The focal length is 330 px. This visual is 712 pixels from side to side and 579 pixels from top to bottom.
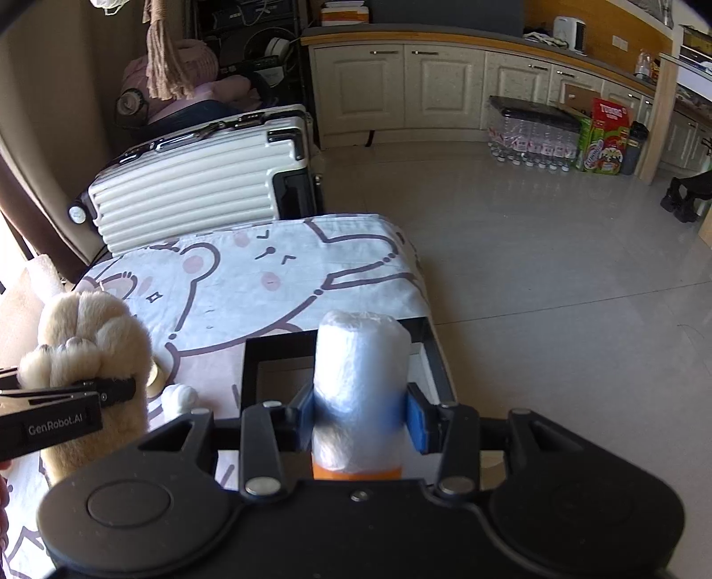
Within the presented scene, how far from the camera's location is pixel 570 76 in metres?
1.014

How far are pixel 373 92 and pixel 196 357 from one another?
1261 mm

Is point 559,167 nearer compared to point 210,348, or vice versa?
point 210,348

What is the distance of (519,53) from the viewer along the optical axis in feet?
3.228

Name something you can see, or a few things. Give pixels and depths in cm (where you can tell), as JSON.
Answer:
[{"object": "white plastic bag roll", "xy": [360, 356], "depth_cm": 11.3}, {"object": "black tray", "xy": [253, 356]}]

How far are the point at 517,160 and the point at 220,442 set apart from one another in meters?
1.404

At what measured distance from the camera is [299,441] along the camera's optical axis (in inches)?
3.70

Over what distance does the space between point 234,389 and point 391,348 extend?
296mm

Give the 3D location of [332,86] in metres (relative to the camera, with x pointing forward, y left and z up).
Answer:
(1.119, 0.131, 0.909)

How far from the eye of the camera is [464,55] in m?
1.028

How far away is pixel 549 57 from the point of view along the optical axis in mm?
970

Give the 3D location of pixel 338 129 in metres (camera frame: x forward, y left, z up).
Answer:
(1.269, 0.114, 0.777)

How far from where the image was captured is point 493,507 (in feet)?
0.157

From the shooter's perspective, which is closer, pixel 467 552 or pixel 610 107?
pixel 467 552

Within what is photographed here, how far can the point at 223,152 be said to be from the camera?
18.86 inches

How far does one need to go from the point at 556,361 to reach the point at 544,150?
99.2 centimetres

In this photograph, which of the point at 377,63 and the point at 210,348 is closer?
the point at 210,348

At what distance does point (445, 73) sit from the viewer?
43.11 inches
